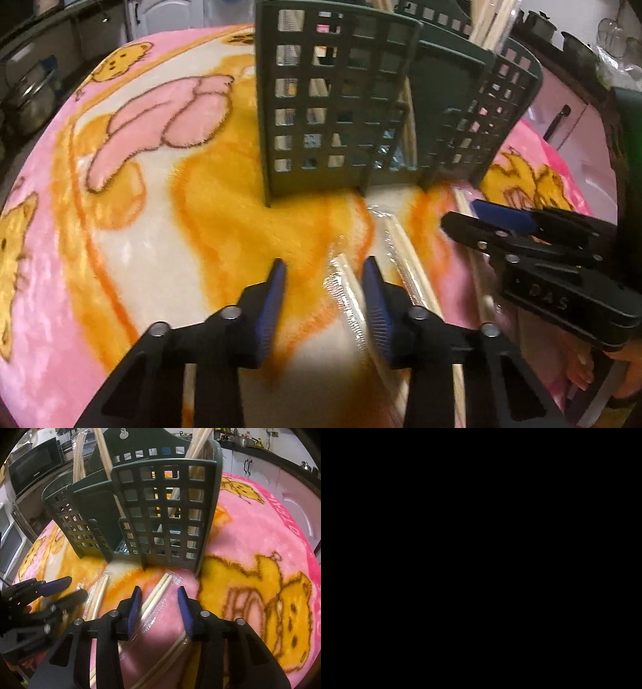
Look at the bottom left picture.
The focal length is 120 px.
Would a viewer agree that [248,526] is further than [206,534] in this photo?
Yes

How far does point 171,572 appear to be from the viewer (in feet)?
0.435

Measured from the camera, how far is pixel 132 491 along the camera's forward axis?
0.073m

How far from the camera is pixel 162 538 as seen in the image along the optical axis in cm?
10.8

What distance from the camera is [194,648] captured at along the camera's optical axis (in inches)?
3.29

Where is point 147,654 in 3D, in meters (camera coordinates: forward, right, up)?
(0.085, -0.010, -0.083)

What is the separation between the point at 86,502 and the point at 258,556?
0.674ft

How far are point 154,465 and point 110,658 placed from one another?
106 mm

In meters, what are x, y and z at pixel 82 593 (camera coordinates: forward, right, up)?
(0.121, -0.090, -0.039)

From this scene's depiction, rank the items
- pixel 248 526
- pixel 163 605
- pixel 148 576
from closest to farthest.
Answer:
1. pixel 163 605
2. pixel 148 576
3. pixel 248 526

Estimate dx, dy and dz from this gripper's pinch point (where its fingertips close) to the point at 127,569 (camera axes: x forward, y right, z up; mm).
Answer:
(12, -38, 25)

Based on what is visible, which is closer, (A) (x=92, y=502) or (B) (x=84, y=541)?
(A) (x=92, y=502)

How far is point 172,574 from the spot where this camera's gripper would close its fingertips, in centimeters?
2.5

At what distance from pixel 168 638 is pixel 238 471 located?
48.11 inches

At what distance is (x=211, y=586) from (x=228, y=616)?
3.7 centimetres

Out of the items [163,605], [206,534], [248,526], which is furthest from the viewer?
[248,526]

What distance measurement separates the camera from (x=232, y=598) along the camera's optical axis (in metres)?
0.105

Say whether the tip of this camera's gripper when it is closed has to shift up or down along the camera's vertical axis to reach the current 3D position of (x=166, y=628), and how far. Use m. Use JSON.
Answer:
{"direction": "down", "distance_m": 0.025}

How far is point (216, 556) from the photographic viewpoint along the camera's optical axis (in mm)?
136

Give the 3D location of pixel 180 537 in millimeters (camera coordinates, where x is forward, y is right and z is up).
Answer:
(96, 16, 18)

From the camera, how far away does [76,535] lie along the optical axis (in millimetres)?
129

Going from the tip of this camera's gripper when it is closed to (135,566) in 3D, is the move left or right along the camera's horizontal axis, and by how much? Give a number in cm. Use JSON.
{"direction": "left", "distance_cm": 2.8}

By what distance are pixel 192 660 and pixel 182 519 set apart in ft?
0.379

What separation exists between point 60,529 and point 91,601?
25.8 cm

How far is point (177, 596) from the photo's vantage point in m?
0.116

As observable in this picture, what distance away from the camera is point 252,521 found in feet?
0.553

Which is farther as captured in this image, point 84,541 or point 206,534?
point 84,541
